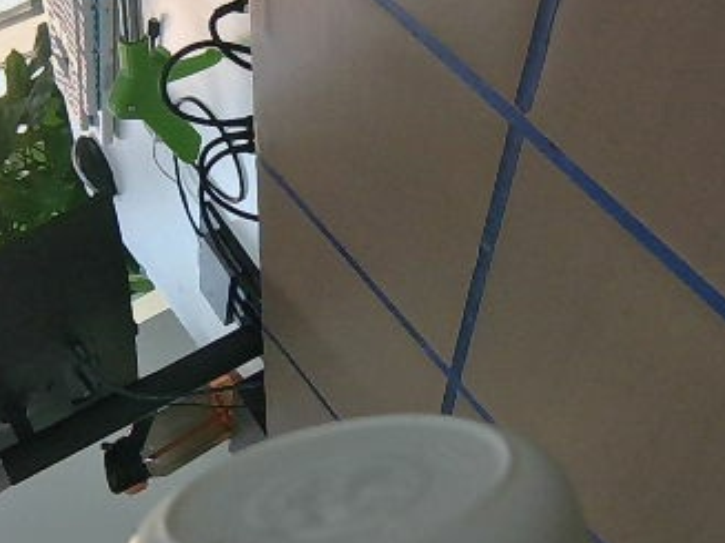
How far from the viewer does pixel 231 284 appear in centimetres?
117.4

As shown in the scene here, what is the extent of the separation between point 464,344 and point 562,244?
15.5 cm

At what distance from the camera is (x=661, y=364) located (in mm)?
484

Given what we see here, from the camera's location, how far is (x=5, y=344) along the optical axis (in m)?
1.021

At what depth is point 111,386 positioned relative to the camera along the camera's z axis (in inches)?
47.68

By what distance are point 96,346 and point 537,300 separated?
0.703 metres

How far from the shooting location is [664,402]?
0.496 m

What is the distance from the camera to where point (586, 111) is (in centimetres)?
44.1

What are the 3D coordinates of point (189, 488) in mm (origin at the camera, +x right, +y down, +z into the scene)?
(-26, 32, 154)

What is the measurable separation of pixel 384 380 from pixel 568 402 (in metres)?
0.236

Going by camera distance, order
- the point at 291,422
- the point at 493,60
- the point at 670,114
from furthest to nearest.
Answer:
1. the point at 291,422
2. the point at 493,60
3. the point at 670,114

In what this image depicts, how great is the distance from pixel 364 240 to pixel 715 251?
311mm

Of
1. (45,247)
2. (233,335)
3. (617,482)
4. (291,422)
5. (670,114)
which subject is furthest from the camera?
(233,335)

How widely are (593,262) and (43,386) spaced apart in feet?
2.578

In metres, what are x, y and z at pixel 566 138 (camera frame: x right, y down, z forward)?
(0.091, -0.059, 0.461)

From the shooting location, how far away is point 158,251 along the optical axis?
1.486 metres

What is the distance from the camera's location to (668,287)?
451mm

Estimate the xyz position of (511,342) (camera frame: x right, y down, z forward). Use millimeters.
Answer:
(84, 40, 590)

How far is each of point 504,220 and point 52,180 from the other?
2525 mm

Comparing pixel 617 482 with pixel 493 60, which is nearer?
pixel 493 60

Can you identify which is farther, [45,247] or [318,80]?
[45,247]

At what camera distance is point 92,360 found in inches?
44.95

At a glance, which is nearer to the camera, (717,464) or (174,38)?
(717,464)
